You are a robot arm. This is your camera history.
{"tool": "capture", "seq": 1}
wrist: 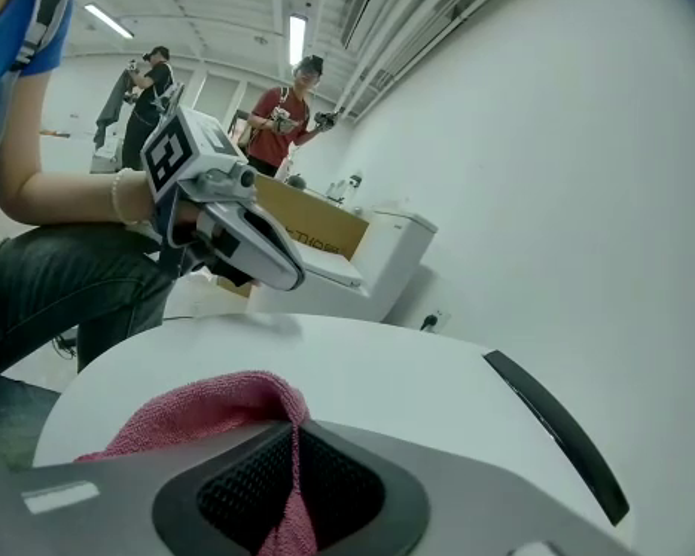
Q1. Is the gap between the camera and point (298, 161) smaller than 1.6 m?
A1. no

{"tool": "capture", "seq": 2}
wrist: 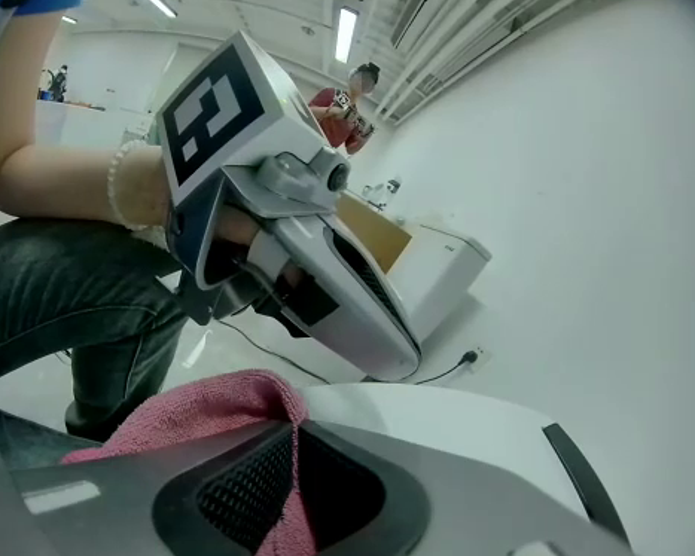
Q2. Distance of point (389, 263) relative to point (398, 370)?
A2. 1.076 m

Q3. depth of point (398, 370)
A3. 0.104 m

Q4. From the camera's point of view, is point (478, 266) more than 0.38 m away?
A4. yes

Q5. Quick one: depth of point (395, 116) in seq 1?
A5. 2.178 m

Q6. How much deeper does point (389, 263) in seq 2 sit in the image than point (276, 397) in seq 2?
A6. 1.059 m

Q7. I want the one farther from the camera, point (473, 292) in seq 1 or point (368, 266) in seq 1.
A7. point (368, 266) in seq 1

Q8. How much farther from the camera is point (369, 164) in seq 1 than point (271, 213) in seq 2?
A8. 2.262 m

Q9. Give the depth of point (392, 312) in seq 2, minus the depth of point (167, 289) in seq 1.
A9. -0.131 m

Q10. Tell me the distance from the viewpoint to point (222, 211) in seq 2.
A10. 0.091 m

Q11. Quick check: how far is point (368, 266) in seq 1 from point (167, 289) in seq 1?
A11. 0.764 m

